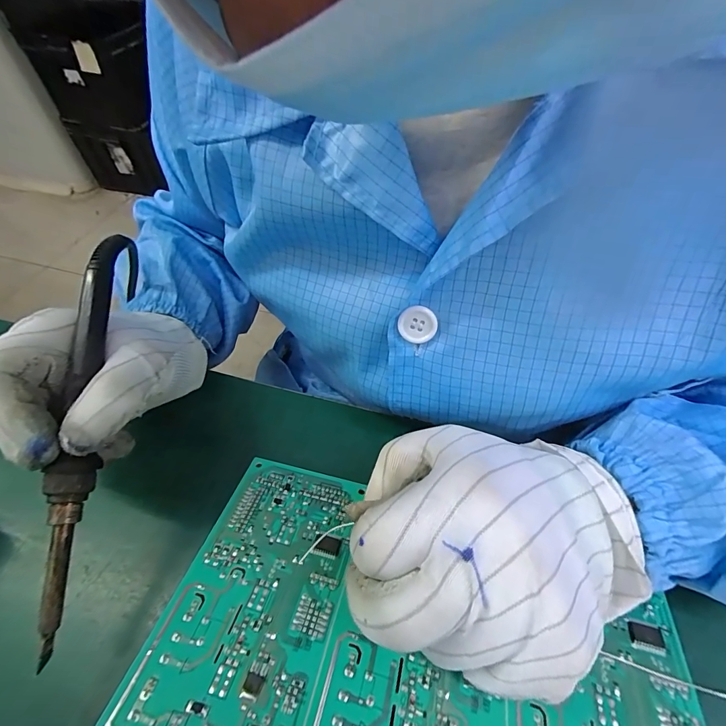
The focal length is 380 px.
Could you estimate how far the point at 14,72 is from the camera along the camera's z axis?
1.512 m

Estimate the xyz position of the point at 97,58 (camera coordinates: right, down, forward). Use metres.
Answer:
(-0.992, -1.138, 1.436)

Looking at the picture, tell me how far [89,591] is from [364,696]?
157 millimetres

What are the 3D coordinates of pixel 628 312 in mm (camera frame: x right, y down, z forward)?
(109, -21, 158)

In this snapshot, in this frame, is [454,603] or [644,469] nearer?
[454,603]

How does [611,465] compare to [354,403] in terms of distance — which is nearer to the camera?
[611,465]

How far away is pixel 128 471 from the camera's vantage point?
235 mm

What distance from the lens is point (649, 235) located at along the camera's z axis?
0.478 ft

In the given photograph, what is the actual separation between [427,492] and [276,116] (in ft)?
0.566

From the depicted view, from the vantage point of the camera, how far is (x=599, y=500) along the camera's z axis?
6.34 inches

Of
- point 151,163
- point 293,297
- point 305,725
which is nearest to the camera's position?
point 305,725

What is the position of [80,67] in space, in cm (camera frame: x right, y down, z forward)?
(-107.6, -112.7, 146.3)

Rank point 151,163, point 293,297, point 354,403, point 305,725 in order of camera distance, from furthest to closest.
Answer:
point 151,163 → point 354,403 → point 293,297 → point 305,725

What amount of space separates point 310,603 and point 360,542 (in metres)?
0.067

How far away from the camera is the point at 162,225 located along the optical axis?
0.333 metres

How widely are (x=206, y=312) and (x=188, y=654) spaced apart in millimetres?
215

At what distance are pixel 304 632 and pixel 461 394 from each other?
132mm

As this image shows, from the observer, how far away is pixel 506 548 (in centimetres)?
12.9

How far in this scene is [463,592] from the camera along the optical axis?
0.126 metres

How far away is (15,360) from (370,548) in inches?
6.83

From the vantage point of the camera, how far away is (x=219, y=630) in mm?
170

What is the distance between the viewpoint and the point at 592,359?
166 millimetres

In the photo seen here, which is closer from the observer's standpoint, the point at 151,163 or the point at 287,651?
the point at 287,651
